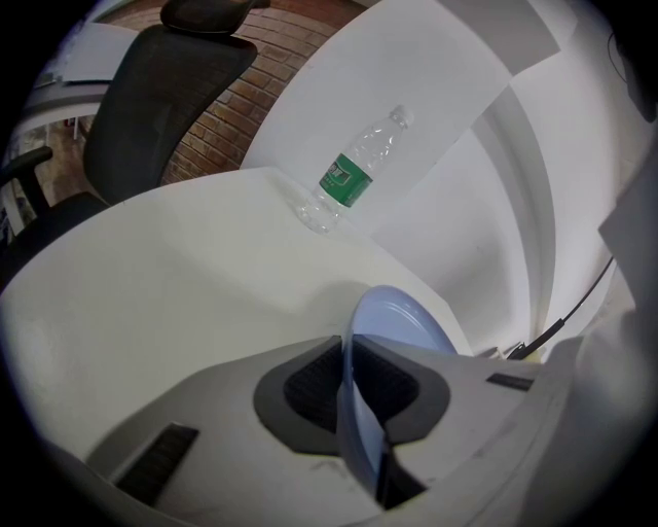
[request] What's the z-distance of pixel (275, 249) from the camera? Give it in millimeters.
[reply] 165 mm.
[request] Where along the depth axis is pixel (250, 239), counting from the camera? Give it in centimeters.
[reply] 14.9 cm.
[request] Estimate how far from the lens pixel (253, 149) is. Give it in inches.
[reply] 12.4 in.
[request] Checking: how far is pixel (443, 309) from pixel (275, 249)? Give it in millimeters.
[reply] 583 mm.
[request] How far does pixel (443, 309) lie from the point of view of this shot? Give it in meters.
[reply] 0.477 m.
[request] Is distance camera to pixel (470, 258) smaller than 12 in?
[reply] No.
